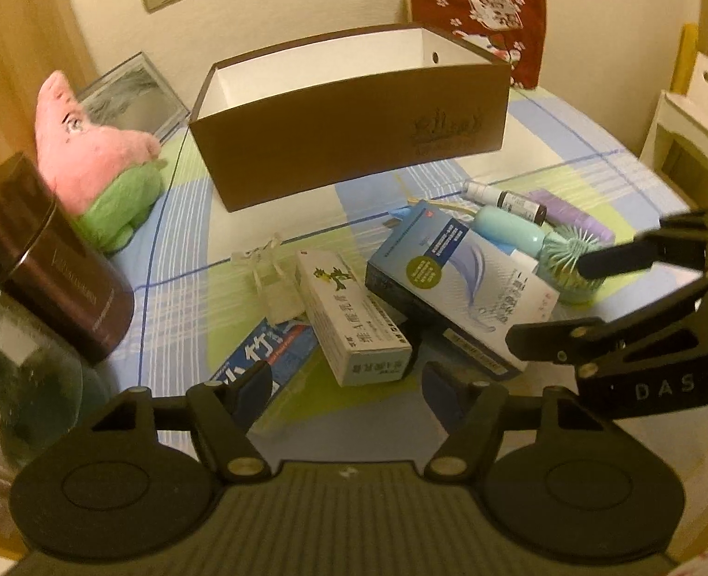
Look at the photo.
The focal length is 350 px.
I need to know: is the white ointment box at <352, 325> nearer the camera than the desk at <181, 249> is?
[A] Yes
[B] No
A
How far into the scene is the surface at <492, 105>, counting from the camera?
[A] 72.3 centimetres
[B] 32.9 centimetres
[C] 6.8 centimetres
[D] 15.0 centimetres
B
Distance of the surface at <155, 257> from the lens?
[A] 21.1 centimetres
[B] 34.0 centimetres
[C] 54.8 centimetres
B
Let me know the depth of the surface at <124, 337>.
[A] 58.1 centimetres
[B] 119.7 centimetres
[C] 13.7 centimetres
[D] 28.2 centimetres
D
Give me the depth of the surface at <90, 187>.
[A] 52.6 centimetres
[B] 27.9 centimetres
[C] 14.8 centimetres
B
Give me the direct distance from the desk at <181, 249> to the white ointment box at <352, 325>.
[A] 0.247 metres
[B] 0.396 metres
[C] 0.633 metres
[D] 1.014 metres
A
